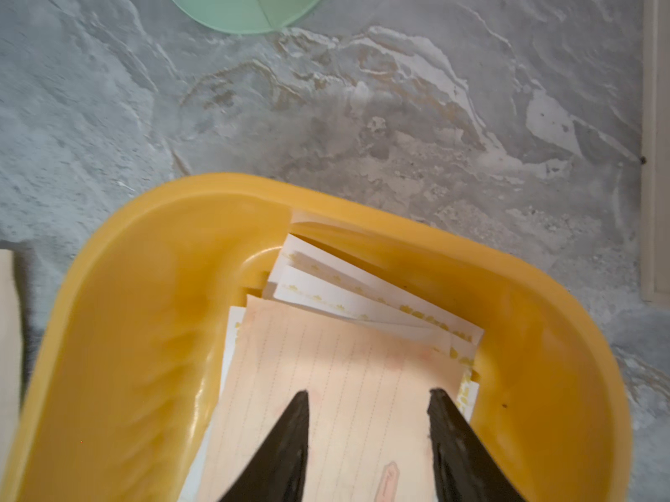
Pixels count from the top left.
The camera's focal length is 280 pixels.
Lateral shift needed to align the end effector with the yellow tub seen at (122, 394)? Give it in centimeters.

9.2cm to the left

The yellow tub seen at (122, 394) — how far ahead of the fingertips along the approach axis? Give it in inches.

0.2in

